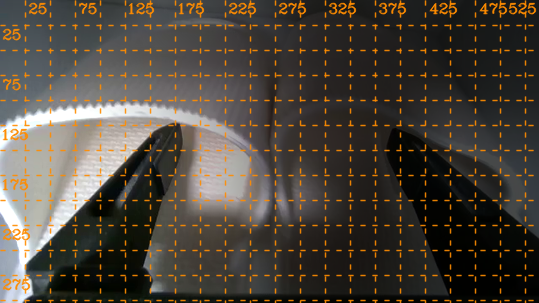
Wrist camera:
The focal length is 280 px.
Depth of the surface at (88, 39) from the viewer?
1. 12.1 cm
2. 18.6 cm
2
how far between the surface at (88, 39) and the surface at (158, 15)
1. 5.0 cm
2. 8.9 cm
1
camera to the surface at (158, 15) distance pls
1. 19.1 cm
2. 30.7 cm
1
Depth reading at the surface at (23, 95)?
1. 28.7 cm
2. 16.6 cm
2
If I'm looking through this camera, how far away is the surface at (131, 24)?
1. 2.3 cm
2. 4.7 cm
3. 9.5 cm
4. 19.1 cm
4
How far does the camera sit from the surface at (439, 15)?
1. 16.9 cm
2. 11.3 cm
1
